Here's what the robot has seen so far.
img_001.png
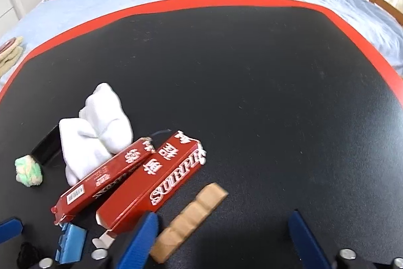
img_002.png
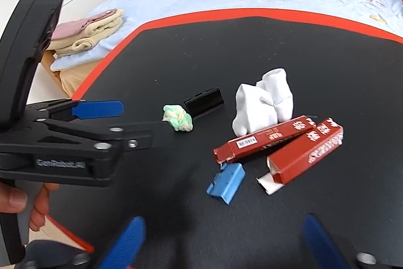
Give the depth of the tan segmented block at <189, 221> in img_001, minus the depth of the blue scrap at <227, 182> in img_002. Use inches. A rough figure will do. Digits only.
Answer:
-2
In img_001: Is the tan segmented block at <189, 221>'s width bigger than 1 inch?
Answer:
no
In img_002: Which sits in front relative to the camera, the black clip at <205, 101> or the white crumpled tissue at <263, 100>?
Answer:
white crumpled tissue
